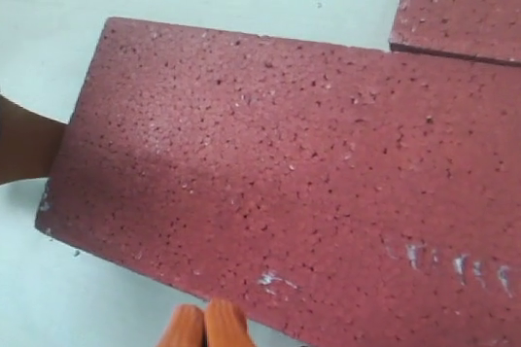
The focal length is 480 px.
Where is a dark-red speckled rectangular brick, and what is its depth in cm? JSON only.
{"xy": [328, 188], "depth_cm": 18.1}
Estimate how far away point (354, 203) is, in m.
0.18
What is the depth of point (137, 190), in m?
0.22
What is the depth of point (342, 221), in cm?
17.7
